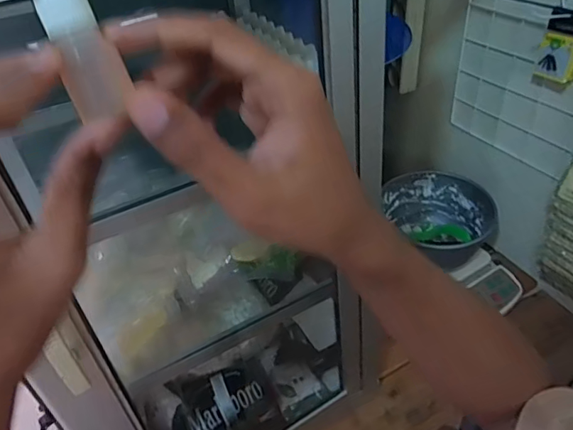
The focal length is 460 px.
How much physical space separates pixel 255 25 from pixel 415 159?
1.844ft

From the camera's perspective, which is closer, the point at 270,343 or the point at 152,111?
the point at 152,111

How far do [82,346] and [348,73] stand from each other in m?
0.31

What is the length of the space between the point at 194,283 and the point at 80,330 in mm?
206

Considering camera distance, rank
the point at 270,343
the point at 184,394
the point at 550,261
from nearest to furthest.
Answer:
the point at 184,394
the point at 270,343
the point at 550,261

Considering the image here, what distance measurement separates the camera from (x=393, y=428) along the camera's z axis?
2.251 feet

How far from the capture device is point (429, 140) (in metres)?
0.92

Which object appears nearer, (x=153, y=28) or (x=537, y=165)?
(x=153, y=28)

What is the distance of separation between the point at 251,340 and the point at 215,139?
1.815 ft

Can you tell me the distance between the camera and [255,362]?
0.68 meters

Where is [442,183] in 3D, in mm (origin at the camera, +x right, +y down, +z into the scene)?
(292, -65, 863)

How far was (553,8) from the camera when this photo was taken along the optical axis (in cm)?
59.6

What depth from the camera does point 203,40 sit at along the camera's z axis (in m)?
0.18

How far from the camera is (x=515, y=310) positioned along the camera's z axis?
796mm

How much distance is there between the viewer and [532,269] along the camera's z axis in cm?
86.5

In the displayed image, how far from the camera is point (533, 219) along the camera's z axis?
0.82m

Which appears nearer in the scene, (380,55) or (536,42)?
(380,55)

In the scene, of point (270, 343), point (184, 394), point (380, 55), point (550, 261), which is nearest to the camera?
point (380, 55)

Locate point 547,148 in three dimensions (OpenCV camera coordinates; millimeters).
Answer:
(409, -109, 719)

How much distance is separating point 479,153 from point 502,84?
14.7 cm

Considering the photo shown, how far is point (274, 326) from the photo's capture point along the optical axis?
2.315 feet

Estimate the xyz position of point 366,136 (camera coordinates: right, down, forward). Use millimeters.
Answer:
(73, -73, 412)

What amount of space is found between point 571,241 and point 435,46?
1.284 feet
